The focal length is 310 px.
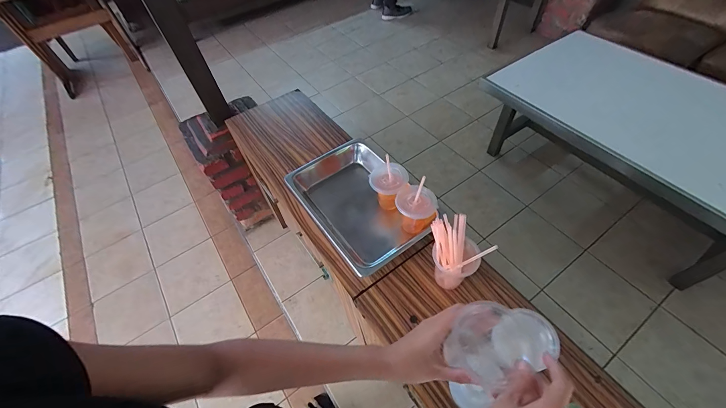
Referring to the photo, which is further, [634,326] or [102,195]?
[102,195]

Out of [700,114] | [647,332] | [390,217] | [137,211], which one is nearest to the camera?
[390,217]

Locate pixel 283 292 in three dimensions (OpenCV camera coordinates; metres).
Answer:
(-0.333, 0.371, 1.282)

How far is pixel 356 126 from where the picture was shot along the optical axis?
1.831 m

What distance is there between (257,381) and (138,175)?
174.8cm

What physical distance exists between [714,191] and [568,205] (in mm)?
503

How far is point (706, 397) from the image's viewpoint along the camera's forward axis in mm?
966

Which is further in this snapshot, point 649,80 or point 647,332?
point 649,80

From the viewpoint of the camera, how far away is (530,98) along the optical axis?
1402 mm

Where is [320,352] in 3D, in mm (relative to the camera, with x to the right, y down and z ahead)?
(-53, 185, 378)

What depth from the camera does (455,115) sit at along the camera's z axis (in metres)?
1.791

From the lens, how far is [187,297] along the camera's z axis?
138.4cm

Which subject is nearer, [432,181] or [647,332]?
[647,332]

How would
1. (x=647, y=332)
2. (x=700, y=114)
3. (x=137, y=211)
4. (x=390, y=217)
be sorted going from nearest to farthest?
(x=390, y=217)
(x=647, y=332)
(x=700, y=114)
(x=137, y=211)

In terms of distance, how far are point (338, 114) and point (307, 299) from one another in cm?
112.5

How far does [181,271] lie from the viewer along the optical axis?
144.1 centimetres

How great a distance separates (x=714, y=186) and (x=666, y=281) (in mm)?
449

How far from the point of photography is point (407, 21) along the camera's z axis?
2488 mm

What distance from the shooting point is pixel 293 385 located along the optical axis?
37.8 cm

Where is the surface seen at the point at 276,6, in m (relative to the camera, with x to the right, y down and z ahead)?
(-0.687, -1.577, 2.438)

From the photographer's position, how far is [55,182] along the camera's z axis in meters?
1.675

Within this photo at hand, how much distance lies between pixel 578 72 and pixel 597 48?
0.110 metres

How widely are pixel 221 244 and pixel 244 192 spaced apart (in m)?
0.379
